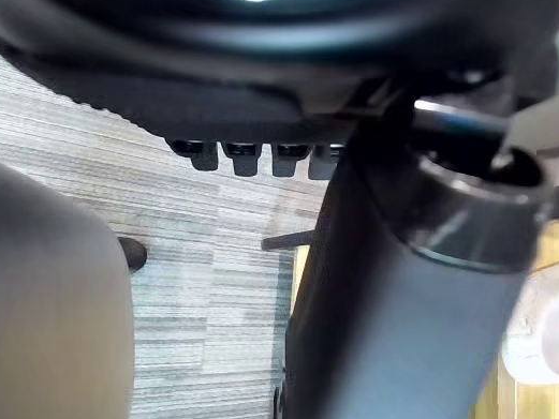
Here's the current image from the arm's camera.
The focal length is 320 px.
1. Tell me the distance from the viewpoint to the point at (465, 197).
Roughly 36 millimeters.
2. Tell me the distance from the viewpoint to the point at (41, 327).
Roughly 130 millimeters.
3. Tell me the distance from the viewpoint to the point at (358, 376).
Roughly 46 millimeters.
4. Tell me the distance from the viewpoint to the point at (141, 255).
Roughly 505 millimeters.
